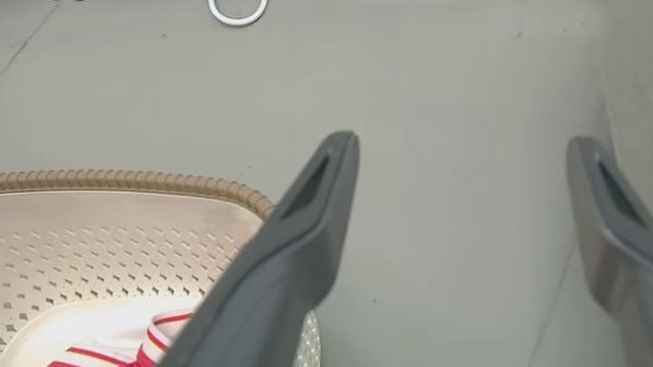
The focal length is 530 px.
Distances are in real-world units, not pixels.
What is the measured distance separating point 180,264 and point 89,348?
0.318ft

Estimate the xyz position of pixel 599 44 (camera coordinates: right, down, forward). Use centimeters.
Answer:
(29.4, -15.1, 52.1)

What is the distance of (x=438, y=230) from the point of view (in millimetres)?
455

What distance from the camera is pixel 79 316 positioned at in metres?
0.480

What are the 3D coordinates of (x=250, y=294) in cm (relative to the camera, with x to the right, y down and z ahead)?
(-1.0, 1.5, 7.8)

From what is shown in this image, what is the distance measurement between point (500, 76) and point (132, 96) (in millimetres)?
400

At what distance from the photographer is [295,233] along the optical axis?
85mm

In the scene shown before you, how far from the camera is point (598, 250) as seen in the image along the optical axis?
76mm

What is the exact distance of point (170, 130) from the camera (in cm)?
59.6

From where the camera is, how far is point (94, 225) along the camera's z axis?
1.289 feet

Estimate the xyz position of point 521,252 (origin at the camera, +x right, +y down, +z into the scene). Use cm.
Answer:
(15.9, 5.9, 42.5)

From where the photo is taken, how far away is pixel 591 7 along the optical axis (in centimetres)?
55.4

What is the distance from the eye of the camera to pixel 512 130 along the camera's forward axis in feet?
1.611

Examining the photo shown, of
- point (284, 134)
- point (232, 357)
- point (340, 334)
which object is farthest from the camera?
point (284, 134)

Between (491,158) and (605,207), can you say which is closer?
(605,207)

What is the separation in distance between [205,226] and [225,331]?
0.979 feet

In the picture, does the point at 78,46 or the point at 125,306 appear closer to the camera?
the point at 125,306

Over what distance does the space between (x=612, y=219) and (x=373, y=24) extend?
57.9cm

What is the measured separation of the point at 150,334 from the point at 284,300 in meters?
0.372

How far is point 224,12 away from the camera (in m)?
0.686

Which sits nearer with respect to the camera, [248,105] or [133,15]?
[248,105]

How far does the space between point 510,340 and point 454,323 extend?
0.045 metres

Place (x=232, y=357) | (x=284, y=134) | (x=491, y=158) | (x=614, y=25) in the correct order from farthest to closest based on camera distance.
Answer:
(x=284, y=134)
(x=491, y=158)
(x=614, y=25)
(x=232, y=357)
